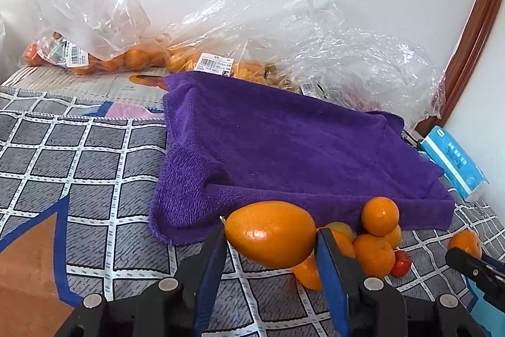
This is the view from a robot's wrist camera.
**Question:** Confirm or deny: the oval orange fruit located at (275, 234) is wider than 0.017 m. Yes or no?
**Answer:** yes

**Question:** Need the farther of the purple towel located at (242, 142) and the oval orange fruit located at (275, 234) from the camera.
**Answer:** the purple towel

